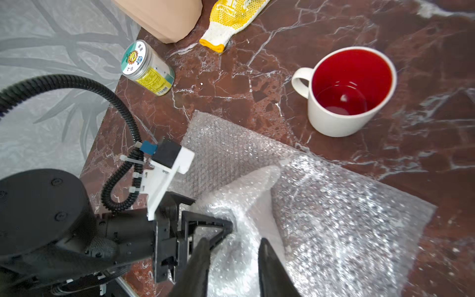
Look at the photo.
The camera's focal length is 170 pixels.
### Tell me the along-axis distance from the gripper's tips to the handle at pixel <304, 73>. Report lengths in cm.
18.8 cm

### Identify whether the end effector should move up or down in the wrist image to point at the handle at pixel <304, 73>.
up

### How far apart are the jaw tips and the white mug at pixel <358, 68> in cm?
25.1 cm

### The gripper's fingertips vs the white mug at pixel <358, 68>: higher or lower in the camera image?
lower

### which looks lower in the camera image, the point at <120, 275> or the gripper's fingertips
the point at <120, 275>

